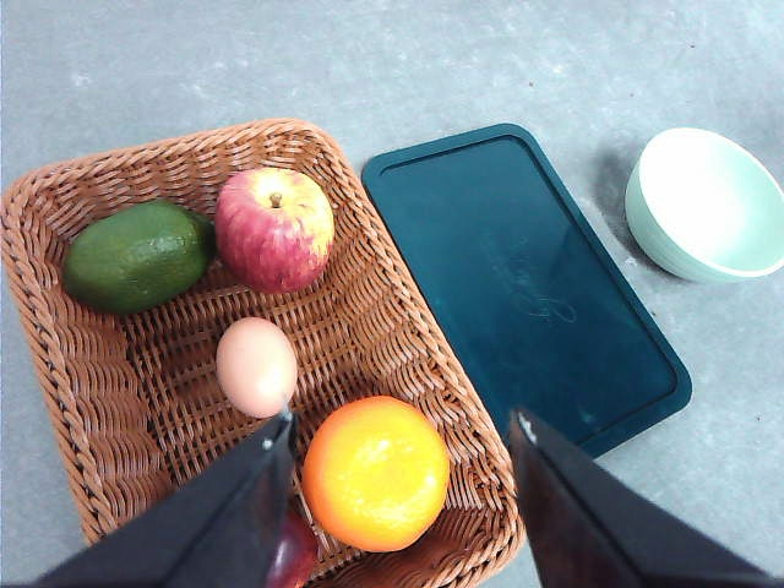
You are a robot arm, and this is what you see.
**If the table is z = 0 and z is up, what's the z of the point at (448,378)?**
0.062 m.

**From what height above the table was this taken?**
0.354 m.

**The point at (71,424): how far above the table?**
0.065 m.

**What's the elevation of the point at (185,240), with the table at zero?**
0.056 m.

